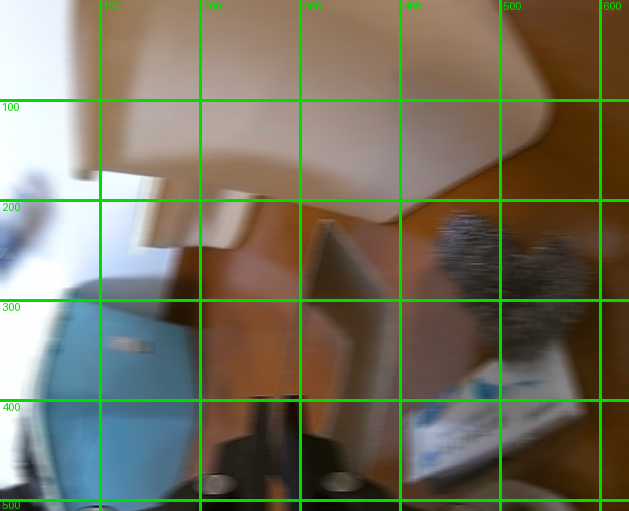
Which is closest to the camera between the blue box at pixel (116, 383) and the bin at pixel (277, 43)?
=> bin
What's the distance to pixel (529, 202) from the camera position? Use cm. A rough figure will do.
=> 17
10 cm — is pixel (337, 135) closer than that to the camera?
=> No.
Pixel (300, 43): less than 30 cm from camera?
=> Yes.
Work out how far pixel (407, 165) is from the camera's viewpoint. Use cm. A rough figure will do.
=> 22
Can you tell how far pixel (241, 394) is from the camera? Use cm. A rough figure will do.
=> 47
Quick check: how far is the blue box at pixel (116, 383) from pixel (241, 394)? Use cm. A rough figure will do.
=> 42
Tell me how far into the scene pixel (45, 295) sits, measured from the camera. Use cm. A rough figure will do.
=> 86
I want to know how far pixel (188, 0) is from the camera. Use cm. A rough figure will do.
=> 11
